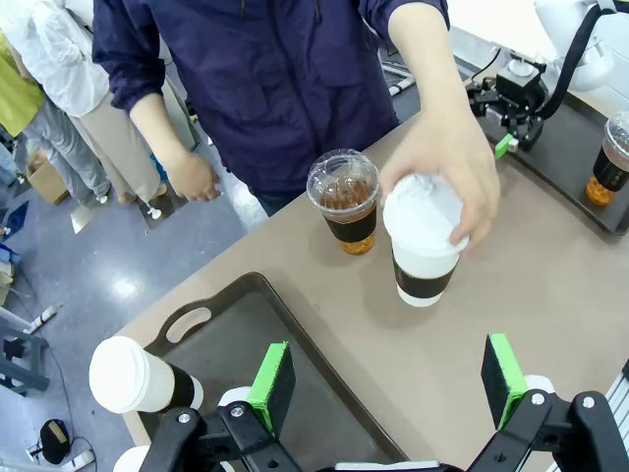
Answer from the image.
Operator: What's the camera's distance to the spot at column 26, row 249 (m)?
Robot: 2.133 m
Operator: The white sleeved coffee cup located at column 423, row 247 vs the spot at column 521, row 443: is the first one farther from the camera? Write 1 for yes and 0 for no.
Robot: 1
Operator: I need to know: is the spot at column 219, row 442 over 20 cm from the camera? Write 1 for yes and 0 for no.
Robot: 0
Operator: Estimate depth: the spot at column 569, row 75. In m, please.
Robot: 0.395 m
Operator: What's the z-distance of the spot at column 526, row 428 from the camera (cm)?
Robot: 7.1 cm
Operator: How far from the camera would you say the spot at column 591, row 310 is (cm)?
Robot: 41.3 cm
